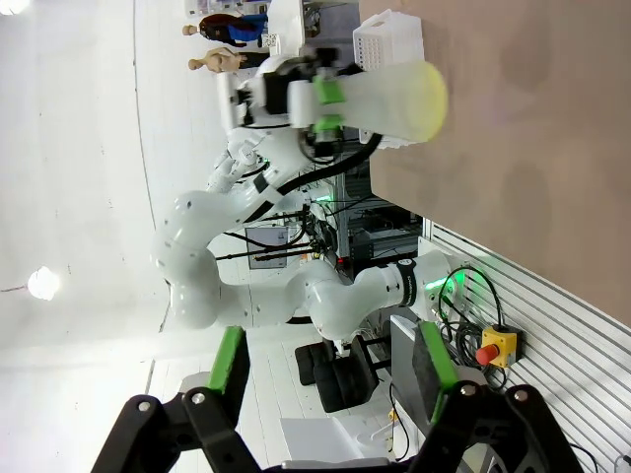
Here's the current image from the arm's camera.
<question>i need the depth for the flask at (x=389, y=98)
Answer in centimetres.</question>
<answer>Somewhere near 37 cm.</answer>
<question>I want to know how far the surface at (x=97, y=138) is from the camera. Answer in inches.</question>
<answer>125 in from the camera.</answer>
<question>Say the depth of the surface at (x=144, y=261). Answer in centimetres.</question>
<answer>Roughly 370 cm from the viewpoint.</answer>
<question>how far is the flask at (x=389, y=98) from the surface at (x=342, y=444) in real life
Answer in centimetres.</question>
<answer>It's about 126 cm.</answer>
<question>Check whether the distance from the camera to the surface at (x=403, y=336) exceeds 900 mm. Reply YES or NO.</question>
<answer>YES</answer>
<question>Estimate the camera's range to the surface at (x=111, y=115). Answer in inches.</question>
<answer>Approximately 124 in.</answer>
